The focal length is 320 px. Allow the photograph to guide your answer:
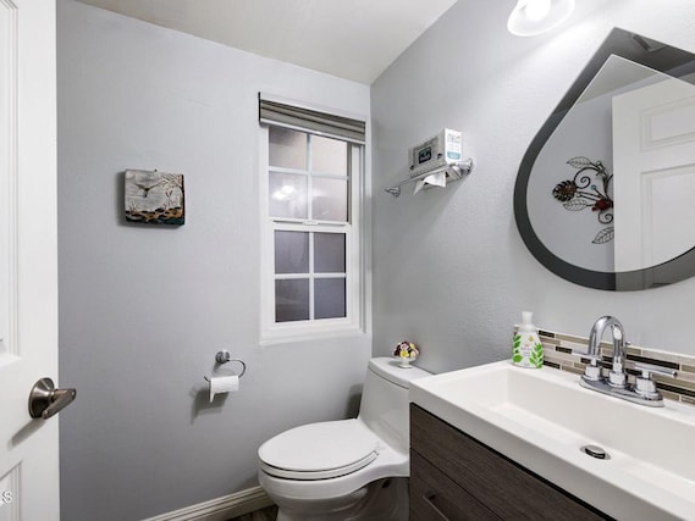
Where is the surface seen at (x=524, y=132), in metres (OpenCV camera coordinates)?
(0.63, -0.46, 1.14)

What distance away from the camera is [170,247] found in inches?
61.8

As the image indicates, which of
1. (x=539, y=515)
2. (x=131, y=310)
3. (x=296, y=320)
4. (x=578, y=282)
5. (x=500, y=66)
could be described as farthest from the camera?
(x=296, y=320)

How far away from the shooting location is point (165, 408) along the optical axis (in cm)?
156

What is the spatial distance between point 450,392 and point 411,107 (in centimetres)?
141

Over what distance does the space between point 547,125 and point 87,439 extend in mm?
2220

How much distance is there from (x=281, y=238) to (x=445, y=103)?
112 cm

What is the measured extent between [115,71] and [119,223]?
70 cm

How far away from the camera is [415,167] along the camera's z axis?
4.99ft

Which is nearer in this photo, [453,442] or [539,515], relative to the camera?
[539,515]

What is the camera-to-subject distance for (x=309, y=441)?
1.44 meters

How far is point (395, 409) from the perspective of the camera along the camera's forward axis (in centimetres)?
144

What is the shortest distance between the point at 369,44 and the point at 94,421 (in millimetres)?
2235

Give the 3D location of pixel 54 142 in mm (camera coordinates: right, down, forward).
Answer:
(-618, -250, 685)

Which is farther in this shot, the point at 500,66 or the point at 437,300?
the point at 437,300

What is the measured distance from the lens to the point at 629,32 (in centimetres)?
88

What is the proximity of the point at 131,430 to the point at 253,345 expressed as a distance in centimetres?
64

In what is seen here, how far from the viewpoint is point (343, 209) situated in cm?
209

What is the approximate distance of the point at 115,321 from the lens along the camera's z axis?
1.48 meters

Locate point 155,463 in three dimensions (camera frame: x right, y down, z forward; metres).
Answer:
(-0.91, 0.96, 1.54)

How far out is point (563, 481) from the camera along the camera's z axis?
0.55 metres

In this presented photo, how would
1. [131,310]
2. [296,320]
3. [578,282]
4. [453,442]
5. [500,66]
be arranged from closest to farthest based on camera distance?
[453,442], [578,282], [500,66], [131,310], [296,320]

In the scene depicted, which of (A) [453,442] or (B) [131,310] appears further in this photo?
(B) [131,310]
